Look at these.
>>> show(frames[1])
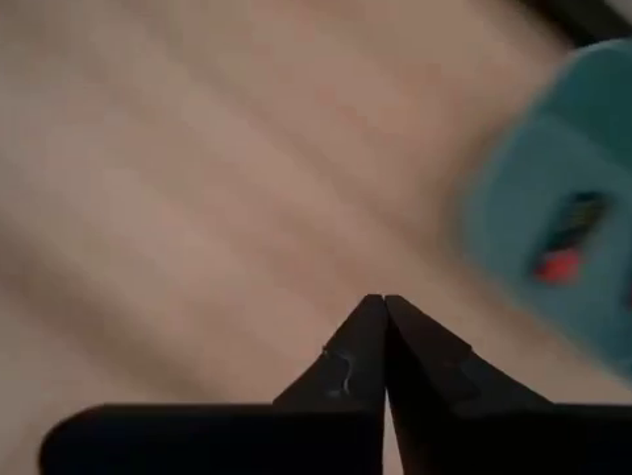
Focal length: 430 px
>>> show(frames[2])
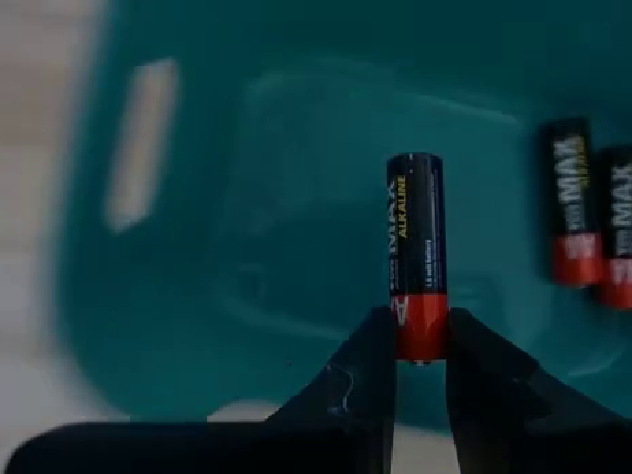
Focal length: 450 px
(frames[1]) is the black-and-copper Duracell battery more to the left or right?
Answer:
right
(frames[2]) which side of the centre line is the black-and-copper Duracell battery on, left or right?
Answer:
right
